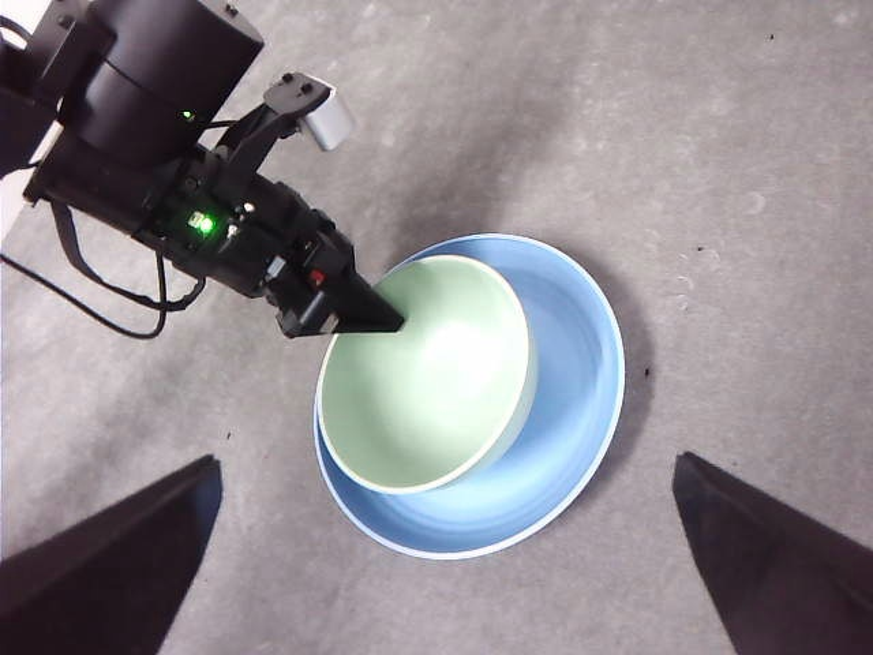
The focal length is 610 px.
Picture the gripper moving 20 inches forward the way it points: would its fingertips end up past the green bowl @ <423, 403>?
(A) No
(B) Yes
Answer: (B) Yes
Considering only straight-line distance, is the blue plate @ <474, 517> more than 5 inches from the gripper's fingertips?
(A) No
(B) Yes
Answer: (B) Yes
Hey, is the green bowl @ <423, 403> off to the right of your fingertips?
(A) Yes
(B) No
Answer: (B) No
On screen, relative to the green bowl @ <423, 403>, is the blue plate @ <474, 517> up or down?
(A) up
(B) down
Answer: (B) down
